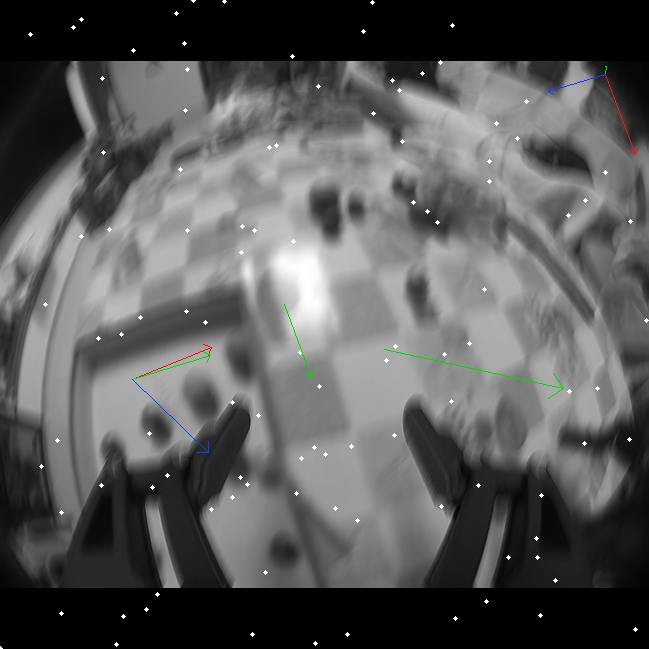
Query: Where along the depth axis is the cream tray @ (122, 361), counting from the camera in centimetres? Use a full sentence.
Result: Along the camera's viewing axis, the cream tray @ (122, 361) is 18.9 centimetres out.
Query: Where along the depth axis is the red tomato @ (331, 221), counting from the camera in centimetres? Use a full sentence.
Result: The camera sees the red tomato @ (331, 221) at a depth of 23.9 centimetres.
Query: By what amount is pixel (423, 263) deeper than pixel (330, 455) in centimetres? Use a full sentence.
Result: The depth of pixel (423, 263) exceeds that of pixel (330, 455) by 6.9 centimetres.
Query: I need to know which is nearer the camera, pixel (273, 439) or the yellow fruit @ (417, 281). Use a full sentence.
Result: Between pixel (273, 439) and the yellow fruit @ (417, 281), the one more in the foreground is pixel (273, 439).
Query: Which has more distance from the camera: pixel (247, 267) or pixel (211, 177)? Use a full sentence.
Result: For pixel (211, 177) versus pixel (247, 267), the deeper object is pixel (211, 177).
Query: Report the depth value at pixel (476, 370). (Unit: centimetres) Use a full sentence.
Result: From the look of it, pixel (476, 370) is 19.1 centimetres from the camera.
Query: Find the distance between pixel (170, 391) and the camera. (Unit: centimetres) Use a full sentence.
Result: The distance from the camera to pixel (170, 391) is 18.0 centimetres.
